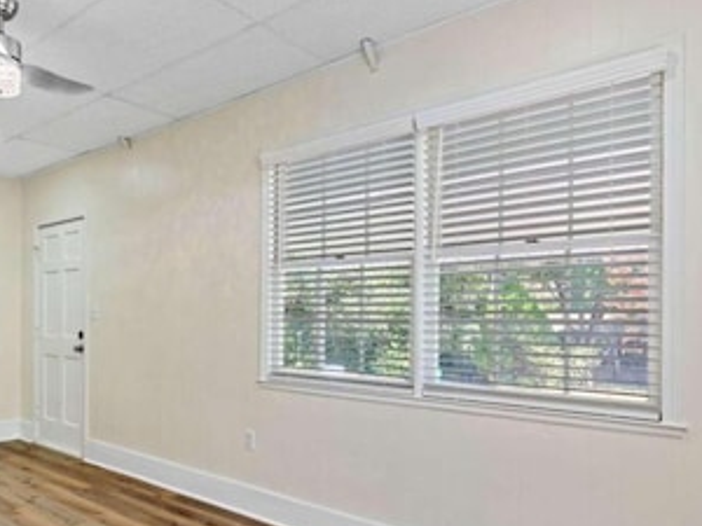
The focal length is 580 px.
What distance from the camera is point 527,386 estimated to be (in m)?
2.67

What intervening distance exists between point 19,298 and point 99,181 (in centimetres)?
178

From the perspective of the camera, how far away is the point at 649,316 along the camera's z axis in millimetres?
2455

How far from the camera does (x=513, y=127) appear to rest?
280 cm

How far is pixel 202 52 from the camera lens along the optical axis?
10.1ft

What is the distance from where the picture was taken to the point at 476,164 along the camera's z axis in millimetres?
2883

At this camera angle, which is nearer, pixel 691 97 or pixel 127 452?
pixel 691 97

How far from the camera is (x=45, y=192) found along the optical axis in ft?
16.8

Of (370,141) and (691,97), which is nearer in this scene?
(691,97)

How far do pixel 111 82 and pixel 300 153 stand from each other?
122 cm

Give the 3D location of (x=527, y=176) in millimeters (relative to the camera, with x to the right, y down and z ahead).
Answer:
(718, -361, 2735)

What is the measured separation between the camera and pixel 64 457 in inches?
178

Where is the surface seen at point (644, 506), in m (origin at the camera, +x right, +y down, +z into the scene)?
(1.07, 0.93, 2.38)

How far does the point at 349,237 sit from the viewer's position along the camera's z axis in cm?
327

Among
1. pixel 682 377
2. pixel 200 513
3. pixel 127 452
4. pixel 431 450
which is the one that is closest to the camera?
pixel 682 377

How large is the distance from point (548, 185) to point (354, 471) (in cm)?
168

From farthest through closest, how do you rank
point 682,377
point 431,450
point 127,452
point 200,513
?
point 127,452 > point 200,513 > point 431,450 > point 682,377

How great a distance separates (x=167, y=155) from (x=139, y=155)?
0.36m

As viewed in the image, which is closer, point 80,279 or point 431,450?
point 431,450

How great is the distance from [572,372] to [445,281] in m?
0.67

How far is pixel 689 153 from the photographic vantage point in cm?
243

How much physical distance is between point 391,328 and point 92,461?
9.74 feet

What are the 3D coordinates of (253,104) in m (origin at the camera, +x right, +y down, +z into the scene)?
(-0.66, -1.00, 3.69)
